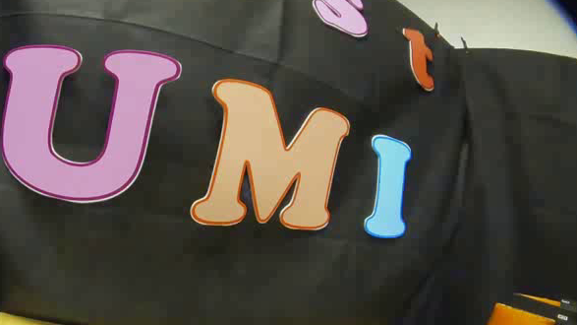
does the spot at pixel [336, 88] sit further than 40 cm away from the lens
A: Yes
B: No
A
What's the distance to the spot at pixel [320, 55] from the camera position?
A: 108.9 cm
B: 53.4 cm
B
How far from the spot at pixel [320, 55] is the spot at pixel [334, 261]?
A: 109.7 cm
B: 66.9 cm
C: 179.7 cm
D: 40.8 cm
D
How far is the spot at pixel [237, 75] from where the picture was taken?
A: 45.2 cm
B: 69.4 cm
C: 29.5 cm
A
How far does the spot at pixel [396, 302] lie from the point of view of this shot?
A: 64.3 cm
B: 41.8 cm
A
